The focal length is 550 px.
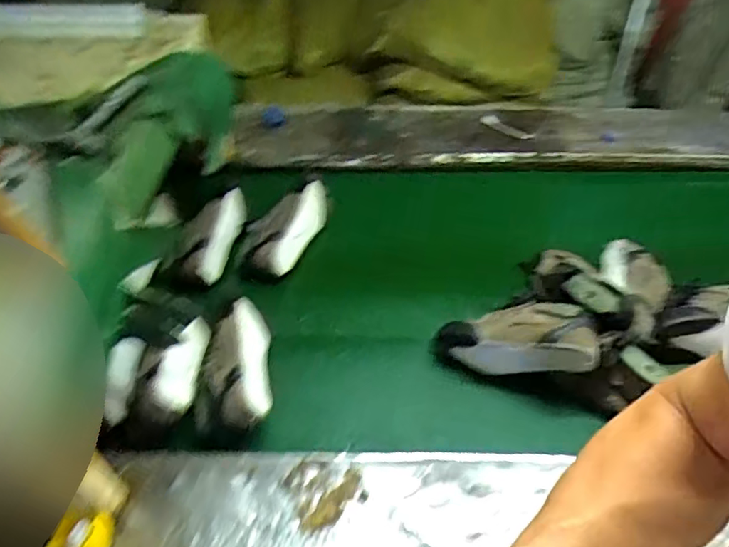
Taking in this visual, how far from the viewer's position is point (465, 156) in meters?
1.30

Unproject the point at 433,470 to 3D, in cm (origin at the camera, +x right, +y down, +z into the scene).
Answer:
(10.1, 28.9, 80.4)

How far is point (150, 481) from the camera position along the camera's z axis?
2.648 ft

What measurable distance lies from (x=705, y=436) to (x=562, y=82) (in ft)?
6.47

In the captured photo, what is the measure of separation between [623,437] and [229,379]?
0.64m

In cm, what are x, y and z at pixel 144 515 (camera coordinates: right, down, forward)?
(-31.5, 34.6, 78.5)

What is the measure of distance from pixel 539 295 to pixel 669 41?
1703 mm

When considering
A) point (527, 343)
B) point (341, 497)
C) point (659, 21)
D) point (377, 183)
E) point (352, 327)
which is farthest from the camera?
point (659, 21)

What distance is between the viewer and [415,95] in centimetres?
205.1

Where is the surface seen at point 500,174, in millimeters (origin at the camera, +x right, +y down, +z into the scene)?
(335, -242, 1345)

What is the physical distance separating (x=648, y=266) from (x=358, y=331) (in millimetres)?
577

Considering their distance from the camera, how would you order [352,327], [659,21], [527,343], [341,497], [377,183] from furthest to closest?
[659,21] → [377,183] → [352,327] → [527,343] → [341,497]

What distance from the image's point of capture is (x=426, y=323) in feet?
3.52

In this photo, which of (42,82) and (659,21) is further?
(659,21)

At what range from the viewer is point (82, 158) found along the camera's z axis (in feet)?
2.47

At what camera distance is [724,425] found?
1.108 ft

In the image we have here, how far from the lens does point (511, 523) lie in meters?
0.77

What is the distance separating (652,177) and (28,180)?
1.30m

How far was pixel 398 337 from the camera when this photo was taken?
3.543ft

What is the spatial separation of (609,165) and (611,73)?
986mm

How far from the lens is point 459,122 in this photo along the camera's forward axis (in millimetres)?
1404

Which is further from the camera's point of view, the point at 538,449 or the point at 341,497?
the point at 538,449

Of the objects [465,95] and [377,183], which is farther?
[465,95]
